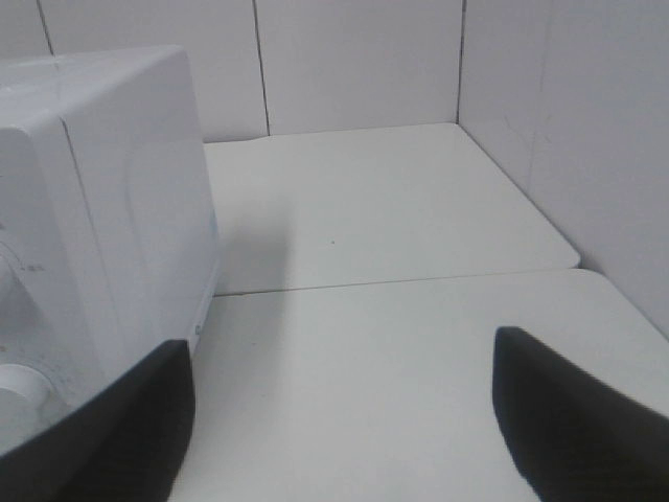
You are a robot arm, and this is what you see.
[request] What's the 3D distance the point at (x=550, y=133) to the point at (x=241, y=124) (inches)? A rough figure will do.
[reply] Approx. 23 inches
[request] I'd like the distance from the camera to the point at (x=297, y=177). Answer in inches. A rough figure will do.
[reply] Approx. 34 inches
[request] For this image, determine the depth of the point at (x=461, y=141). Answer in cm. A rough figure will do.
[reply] Approx. 99 centimetres
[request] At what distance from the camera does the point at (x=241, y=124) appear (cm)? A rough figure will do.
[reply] Approx. 101 centimetres
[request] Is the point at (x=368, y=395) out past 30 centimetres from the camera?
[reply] Yes
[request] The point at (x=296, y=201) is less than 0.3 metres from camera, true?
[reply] No
